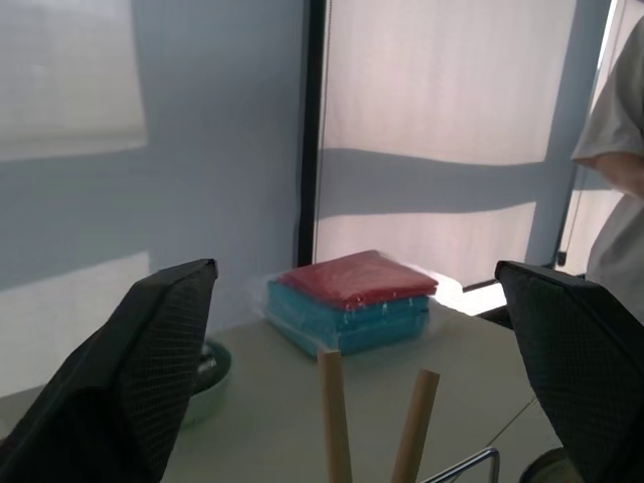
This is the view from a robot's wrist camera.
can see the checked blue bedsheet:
No.
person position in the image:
(616, 151)
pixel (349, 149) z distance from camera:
95.6 centimeters.
